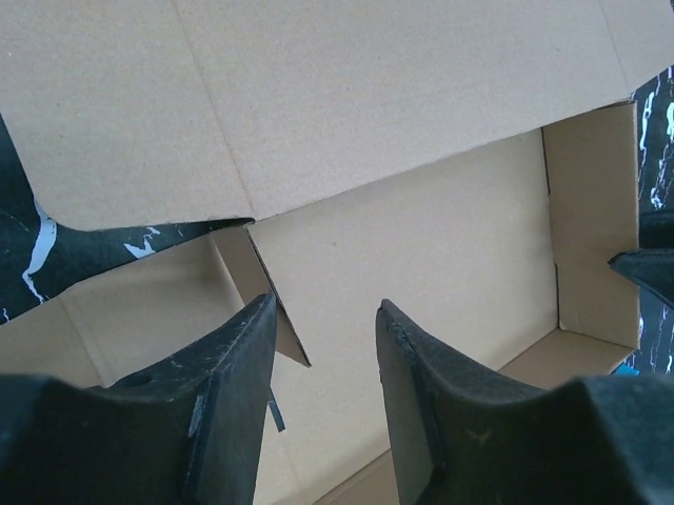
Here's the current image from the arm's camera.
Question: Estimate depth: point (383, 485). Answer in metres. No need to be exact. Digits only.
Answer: 0.25

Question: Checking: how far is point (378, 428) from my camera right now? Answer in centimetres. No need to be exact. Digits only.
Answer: 27

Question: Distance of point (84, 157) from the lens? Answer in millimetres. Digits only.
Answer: 116

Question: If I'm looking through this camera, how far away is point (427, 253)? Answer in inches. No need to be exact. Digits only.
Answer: 10

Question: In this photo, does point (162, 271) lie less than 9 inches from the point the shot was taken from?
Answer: Yes

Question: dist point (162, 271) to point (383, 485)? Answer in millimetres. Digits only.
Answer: 181

